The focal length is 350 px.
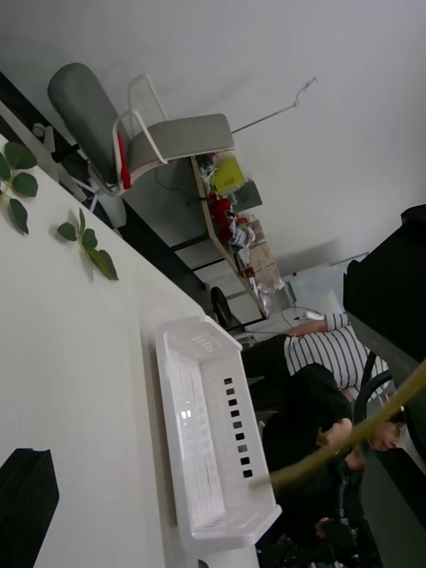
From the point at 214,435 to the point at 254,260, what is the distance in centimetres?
223.4

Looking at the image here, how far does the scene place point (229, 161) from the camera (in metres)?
2.460

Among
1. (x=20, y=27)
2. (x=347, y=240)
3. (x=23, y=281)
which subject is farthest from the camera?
(x=347, y=240)

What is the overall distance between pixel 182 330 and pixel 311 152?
7.696 feet

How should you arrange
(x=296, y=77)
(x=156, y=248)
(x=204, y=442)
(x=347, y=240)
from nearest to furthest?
(x=204, y=442), (x=296, y=77), (x=156, y=248), (x=347, y=240)

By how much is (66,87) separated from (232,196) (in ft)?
4.900

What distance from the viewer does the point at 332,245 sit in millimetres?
3752

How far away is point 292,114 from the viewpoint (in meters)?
2.284

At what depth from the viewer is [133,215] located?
9.257ft

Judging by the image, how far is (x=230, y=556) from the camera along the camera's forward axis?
67.5 centimetres

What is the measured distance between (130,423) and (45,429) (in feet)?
0.545

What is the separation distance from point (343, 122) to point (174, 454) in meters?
2.538

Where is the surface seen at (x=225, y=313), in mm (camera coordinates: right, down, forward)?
(114, 229, 2696)

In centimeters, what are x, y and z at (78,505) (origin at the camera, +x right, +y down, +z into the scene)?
(-14.2, 23.7, 36.9)

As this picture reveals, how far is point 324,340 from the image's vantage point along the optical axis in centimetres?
253.6

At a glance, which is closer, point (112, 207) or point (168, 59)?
point (168, 59)

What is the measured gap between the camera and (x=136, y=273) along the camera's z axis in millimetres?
712

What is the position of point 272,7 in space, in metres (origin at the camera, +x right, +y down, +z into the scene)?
(0.311, -1.395, 1.732)

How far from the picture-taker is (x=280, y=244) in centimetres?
353.9

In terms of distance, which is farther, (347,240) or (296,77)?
(347,240)

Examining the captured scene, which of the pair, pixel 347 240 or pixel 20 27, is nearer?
pixel 20 27

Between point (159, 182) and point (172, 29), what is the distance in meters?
1.031

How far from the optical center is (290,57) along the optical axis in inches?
77.22
